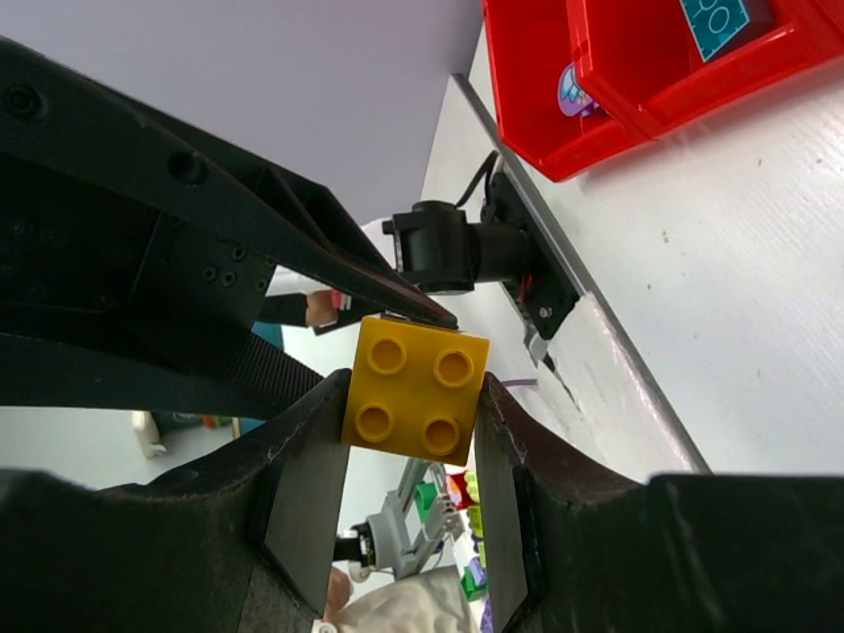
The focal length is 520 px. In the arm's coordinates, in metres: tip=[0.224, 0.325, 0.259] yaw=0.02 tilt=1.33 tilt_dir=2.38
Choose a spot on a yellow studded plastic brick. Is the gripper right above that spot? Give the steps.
Yellow studded plastic brick: pixel (418, 383)
Where the gripper would land: right of the image
Gap right in the image ≈ 0.017 m (as if seen from straight overhead; perspective puts the point's pixel left of the landing spot)
Gap up in the image ≈ 0.003 m
Image right, in the arm's axes = (cos(yaw), sin(yaw)) = (cos(0.02), sin(0.02)) = (1.000, 0.020)
Image up, in the arm's axes = (-sin(yaw), cos(yaw)) = (-0.020, 1.000)
Move = gap right · image right + gap up · image up = 0.017 · (1.000, 0.020) + 0.003 · (-0.020, 1.000) = (0.017, 0.003) m
Goal = tip + move = (0.224, 0.325) + (0.017, 0.003) = (0.241, 0.328) m
Length of the move = √(0.017² + 0.003²) = 0.017 m
Lined up (within 0.02 m)? 0.017 < 0.02, so yes
